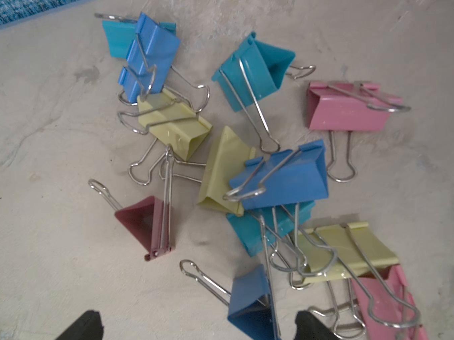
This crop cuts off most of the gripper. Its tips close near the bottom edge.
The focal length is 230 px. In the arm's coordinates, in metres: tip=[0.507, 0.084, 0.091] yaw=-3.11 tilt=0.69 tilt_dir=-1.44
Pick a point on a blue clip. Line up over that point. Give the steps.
Blue clip: pixel (252, 305)
Going straight down, the gripper lands at: (207, 294)
Gap right in the image ≈ 0.026 m
Gap up in the image ≈ 0.003 m
Image right, in the arm's axes = (cos(yaw), sin(yaw)) = (cos(-3.11), sin(-3.11)) = (-1.000, -0.032)
Image up, in the arm's axes = (-sin(yaw), cos(yaw)) = (0.032, -1.000)
Move = gap right · image right + gap up · image up = 0.026 · (-1.000, -0.032) + 0.003 · (0.032, -1.000) = (-0.026, -0.004) m
Goal = tip + move = (0.507, 0.084) + (-0.026, -0.004) = (0.481, 0.080) m
Distance to move = √((-0.026)² + (-0.004)²) = 0.026 m
Already lined up (within 0.02 m)? 0.026 ≥ 0.02, so no
